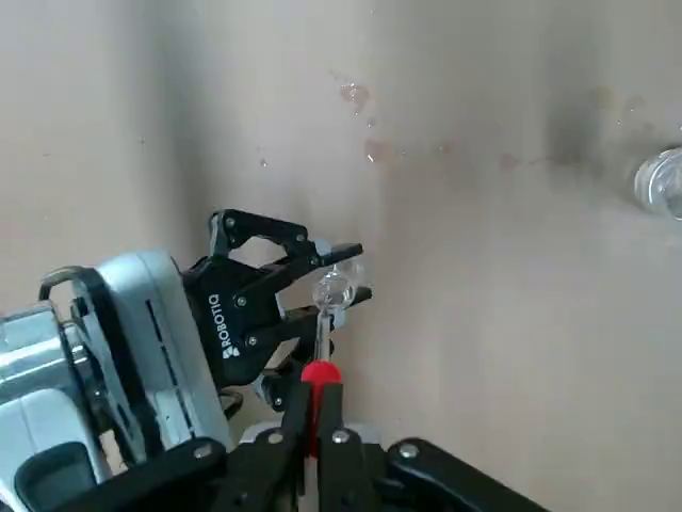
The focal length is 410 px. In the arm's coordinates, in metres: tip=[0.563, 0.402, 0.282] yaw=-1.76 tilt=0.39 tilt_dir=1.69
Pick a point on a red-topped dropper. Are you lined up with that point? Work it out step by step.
Red-topped dropper: at (322, 374)
Going straight down, the gripper lands at: (438, 250)
Offset right in the image ≈ 0.002 m
Offset up in the image ≈ 0.012 m (measured in the arm's xy plane; from this camera angle, the point appears below the landing spot)
Image right, in the arm's axes = (cos(yaw), sin(yaw)) = (cos(-1.76), sin(-1.76)) = (-0.188, -0.982)
Image up, in the arm's axes = (-sin(yaw), cos(yaw)) = (0.982, -0.188)
Move = offset right × image right + offset up × image up = 0.002 × (-0.188, -0.982) + 0.012 × (0.982, -0.188) = (0.011, -0.004) m
Target = tip + move = (0.563, 0.402) + (0.011, -0.004) = (0.574, 0.398) m
Distance to move = √(0.011² + (-0.004)²) = 0.012 m
Lined up (within 0.02 m)? 0.012 < 0.02, so yes
